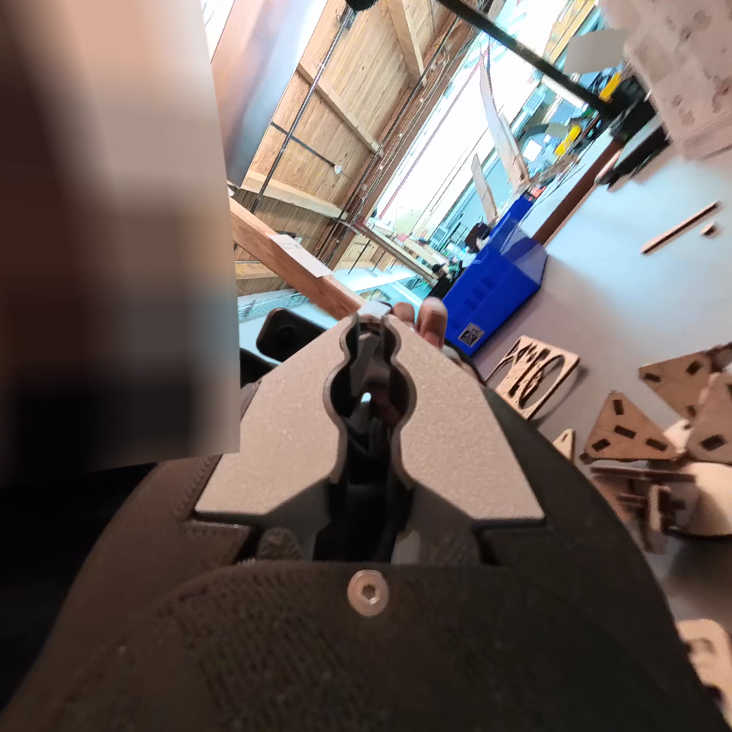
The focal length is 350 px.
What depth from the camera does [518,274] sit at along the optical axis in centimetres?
52.0

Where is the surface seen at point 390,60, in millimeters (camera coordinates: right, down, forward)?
(345, -4288, 4731)

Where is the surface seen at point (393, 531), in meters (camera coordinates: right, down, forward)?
(0.029, 0.165, 0.367)

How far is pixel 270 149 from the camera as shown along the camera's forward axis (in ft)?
12.893

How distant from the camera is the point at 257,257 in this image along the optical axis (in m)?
2.281

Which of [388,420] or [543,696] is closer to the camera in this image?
[543,696]

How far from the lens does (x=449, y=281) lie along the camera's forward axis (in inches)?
171.92

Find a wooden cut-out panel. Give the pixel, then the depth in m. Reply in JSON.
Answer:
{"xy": [534, 374], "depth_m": 0.303}

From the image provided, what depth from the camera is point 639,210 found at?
1.188ft

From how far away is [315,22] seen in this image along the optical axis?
7.149 feet

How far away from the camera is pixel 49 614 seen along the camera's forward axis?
204mm

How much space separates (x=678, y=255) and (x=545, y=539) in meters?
0.270

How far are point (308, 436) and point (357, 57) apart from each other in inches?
216.75

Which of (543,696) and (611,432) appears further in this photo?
(611,432)

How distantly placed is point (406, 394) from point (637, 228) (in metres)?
0.370

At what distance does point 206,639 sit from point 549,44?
648.2 cm

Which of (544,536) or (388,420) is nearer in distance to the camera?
(544,536)

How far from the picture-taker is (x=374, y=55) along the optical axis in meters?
4.343
